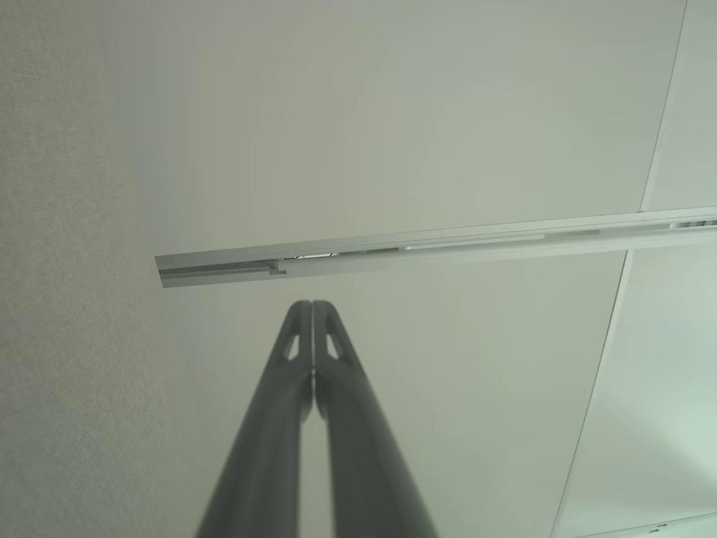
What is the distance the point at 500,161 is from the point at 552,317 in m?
0.38

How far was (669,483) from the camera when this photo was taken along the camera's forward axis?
1.14 metres

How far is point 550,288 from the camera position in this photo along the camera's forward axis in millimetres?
835

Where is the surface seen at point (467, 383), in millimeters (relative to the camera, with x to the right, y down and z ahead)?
(257, 272, 886)

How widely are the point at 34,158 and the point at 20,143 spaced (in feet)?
0.04

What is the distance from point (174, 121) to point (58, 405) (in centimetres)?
53.5

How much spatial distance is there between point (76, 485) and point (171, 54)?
0.61 metres

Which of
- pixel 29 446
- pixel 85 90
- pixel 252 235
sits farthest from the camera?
pixel 252 235

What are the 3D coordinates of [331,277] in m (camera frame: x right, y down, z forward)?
(-0.056, 0.017, 0.745)

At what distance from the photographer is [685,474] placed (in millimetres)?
1138

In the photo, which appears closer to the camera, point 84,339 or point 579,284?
point 84,339

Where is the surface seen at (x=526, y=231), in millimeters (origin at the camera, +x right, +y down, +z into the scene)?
(335, -75, 775)

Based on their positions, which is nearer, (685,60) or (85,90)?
(85,90)

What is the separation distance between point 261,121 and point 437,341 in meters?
0.58

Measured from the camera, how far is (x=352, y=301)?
77.0 cm

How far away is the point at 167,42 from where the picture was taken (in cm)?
54.6

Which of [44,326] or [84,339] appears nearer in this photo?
[44,326]

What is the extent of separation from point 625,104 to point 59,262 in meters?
0.90

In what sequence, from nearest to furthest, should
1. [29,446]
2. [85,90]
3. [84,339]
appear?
[29,446] < [84,339] < [85,90]

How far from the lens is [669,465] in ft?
3.64

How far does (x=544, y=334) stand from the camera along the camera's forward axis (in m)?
0.87

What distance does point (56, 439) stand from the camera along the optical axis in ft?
0.58

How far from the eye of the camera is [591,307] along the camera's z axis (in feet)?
2.85
